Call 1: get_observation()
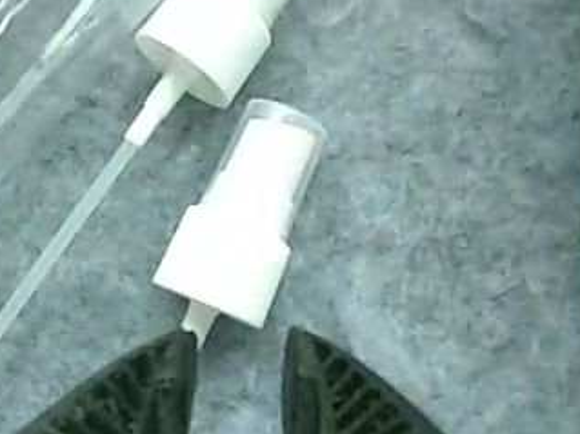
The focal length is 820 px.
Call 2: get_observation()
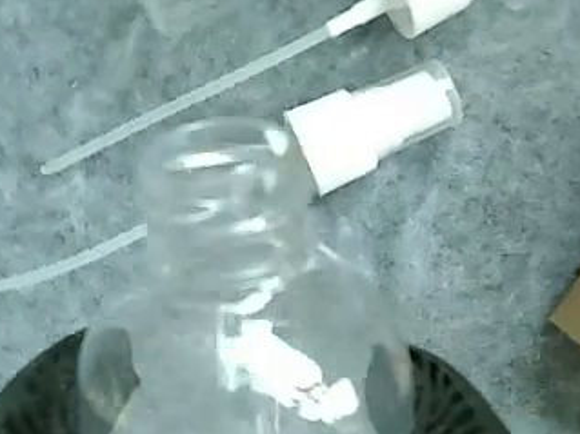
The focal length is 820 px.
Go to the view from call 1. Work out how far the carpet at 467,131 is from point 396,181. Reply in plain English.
Best guess: 0.018 m.
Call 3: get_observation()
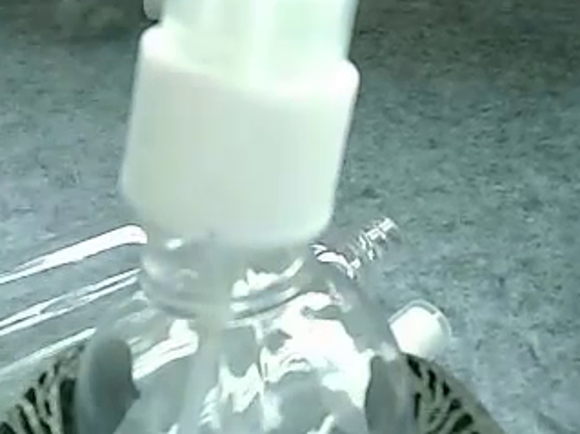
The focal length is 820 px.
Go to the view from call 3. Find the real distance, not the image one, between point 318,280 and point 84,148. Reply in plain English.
0.259 m
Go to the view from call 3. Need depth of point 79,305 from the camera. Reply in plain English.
Close to 0.275 m.
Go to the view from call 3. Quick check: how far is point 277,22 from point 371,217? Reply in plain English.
Looks like 0.226 m.
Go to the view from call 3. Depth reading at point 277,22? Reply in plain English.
Somewhere near 0.079 m.
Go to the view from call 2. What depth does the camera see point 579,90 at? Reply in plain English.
Estimated at 0.220 m.
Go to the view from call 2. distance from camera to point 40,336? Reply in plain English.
I'd estimate 0.222 m.
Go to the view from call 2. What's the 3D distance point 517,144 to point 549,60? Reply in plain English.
0.023 m or so.
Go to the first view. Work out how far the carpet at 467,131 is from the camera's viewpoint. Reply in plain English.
It's about 0.170 m away.
